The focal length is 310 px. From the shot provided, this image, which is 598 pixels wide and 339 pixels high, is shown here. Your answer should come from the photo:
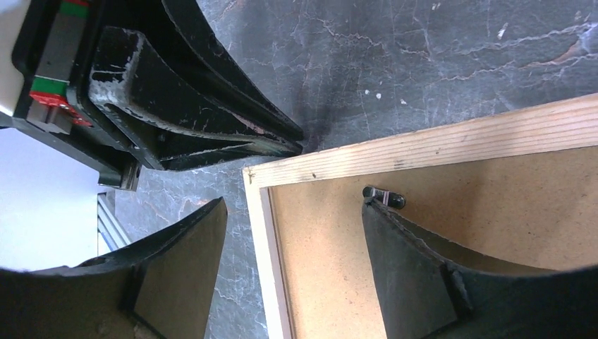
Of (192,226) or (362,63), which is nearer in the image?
(192,226)

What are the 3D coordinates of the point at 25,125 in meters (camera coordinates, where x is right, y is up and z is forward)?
(-0.076, 0.013, 0.084)

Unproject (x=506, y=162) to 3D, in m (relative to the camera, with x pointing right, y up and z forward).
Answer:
(0.080, 0.003, 0.116)

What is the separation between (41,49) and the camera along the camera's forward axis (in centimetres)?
8.0

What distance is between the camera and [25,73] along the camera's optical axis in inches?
3.07

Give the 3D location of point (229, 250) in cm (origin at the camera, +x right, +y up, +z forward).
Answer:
(-5.9, -7.0, 26.7)

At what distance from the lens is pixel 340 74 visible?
16.9 cm

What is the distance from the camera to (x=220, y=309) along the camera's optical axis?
0.945 ft

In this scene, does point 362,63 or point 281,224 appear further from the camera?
point 281,224

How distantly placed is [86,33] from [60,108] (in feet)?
0.07

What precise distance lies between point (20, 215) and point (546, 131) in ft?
2.13

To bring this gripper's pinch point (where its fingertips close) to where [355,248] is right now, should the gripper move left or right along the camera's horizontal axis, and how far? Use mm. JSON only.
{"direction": "right", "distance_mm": 33}

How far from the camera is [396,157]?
5.19 inches

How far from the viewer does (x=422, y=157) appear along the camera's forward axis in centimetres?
12.5

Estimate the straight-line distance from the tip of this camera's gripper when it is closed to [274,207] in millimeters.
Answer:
55

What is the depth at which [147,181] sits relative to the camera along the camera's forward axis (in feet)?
1.24

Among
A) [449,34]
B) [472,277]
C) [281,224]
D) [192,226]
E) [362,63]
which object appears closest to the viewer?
[472,277]

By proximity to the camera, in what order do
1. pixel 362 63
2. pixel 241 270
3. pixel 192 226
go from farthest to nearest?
pixel 241 270 > pixel 362 63 > pixel 192 226

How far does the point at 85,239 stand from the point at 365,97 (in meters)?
0.62

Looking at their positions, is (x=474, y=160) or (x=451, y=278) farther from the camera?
(x=474, y=160)

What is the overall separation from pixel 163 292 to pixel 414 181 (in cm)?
11.0

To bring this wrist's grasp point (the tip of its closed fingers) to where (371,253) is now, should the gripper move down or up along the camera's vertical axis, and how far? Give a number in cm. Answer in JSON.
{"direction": "down", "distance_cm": 1.9}

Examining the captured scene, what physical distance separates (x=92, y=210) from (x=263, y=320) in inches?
18.53

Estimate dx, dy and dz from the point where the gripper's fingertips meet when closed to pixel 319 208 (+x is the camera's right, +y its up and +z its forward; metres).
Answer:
(0.014, -0.005, 0.029)

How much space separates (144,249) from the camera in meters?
0.08

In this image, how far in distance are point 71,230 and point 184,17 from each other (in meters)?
0.59

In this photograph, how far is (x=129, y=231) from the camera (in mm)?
447
